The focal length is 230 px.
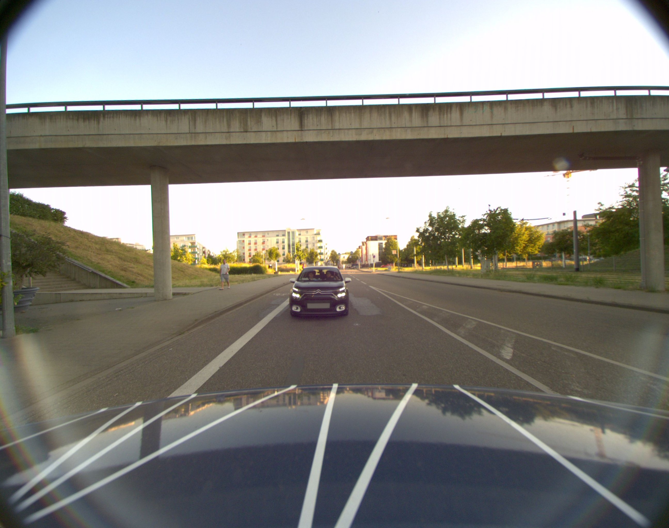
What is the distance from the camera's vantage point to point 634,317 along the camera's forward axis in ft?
22.2

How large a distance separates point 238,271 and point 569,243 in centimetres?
4298

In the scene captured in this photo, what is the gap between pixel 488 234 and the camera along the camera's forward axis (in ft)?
64.3

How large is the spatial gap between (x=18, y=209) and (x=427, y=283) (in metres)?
30.9

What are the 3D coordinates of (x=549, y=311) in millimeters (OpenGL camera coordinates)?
(6940, -1466, -7625)

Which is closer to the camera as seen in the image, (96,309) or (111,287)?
(96,309)

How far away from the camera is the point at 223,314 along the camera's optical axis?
7.41 m

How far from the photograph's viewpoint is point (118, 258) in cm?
1932

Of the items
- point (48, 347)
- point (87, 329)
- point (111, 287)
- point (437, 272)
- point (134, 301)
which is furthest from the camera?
point (437, 272)

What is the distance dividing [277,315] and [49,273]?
927 centimetres

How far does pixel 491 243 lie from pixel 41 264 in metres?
26.5

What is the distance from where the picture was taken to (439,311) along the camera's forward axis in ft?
25.7

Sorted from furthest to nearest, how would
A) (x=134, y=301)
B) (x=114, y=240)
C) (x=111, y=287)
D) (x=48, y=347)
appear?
(x=114, y=240) > (x=111, y=287) > (x=134, y=301) > (x=48, y=347)

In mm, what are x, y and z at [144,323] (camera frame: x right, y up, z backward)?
(-5230, -1556, -6427)

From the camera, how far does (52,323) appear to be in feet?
22.1

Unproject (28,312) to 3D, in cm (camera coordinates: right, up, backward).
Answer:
(-1131, -169, -864)

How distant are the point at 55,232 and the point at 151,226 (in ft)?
51.8

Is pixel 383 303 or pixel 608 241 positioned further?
pixel 608 241

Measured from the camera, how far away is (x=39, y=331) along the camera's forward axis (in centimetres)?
584

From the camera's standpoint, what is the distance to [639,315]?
7.04m

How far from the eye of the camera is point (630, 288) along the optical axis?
11.2 meters

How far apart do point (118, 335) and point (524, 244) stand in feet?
180

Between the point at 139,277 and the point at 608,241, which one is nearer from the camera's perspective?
the point at 139,277
